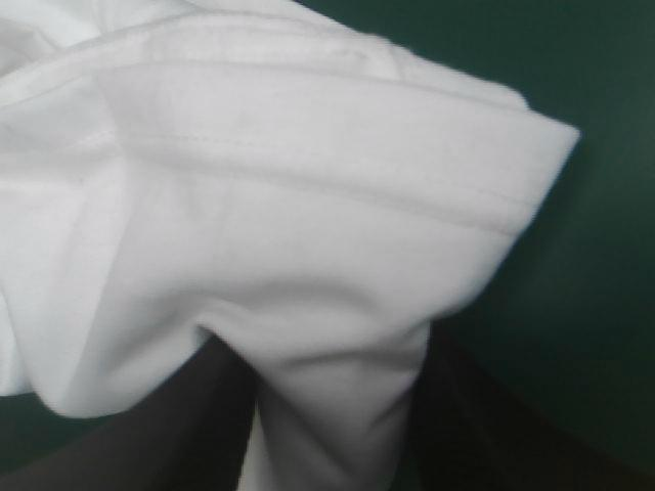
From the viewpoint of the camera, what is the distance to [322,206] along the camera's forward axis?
104 millimetres

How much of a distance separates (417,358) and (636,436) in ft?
0.145

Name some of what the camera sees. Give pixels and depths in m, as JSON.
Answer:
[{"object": "T-shirt", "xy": [288, 205], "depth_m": 0.105}]

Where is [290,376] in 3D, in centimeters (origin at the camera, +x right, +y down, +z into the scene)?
(-0.7, 3.1, 10.2)

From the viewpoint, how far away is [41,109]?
5.37 inches

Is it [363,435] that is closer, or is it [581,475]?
[581,475]

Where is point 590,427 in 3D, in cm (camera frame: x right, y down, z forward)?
(5.4, 4.2, 10.4)

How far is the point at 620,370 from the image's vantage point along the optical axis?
0.101 metres

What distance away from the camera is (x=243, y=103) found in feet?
0.363

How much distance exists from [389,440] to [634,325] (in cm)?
5.5

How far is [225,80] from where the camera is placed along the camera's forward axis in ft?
0.371

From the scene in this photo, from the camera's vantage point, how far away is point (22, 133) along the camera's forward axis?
0.140 meters

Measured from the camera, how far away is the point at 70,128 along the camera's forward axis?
0.138 metres

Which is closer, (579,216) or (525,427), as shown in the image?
(525,427)

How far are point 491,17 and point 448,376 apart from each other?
3.10 inches

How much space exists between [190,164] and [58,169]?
0.172 ft

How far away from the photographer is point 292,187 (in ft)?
0.346

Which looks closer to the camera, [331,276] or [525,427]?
[525,427]
